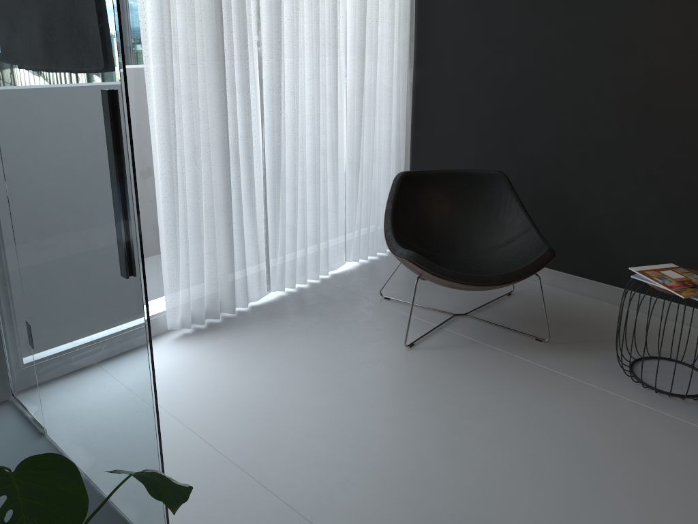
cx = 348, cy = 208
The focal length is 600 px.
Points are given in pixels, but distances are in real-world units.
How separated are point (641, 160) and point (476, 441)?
5.54ft

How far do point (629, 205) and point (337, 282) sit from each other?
1.63 m

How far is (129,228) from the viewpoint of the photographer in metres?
1.35

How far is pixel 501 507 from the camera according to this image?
1842 mm

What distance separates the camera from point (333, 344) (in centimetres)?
281

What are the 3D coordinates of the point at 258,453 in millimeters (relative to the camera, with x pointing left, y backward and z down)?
(314, -2077, 845)

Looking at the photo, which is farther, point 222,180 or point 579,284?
point 579,284

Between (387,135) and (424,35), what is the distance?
66cm

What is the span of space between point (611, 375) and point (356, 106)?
1.91 meters

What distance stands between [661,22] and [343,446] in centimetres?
236

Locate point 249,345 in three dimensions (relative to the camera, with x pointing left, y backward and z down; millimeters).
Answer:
(460, -2792, 636)

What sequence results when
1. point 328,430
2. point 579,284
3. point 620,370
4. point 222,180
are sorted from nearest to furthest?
1. point 328,430
2. point 620,370
3. point 222,180
4. point 579,284

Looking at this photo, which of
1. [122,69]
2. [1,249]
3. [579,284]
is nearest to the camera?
[1,249]

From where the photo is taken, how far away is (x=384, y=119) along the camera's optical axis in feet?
12.2

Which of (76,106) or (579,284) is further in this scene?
(579,284)

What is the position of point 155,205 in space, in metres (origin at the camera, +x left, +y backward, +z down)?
(0.90, -2.80, -0.01)

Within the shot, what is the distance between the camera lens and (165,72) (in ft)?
8.36

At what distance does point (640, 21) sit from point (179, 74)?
85.1 inches

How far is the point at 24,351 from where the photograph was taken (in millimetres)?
1235

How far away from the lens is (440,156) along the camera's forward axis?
12.5 feet

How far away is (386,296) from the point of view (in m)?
3.29

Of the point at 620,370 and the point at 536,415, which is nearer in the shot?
the point at 536,415

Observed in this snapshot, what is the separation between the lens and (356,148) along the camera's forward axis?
3.53 metres
